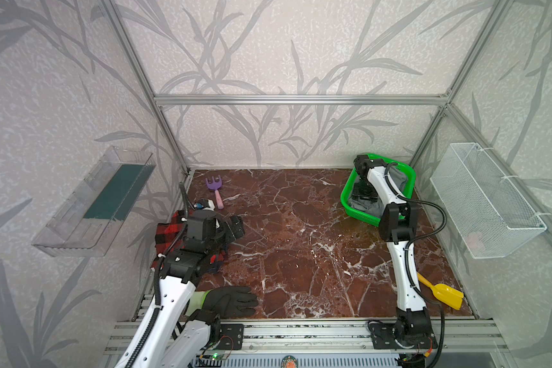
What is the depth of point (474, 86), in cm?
86.7
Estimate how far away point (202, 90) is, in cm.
96.4
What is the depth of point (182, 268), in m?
0.498
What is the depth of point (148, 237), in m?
0.940
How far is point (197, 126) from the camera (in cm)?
109.0
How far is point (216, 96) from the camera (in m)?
0.967
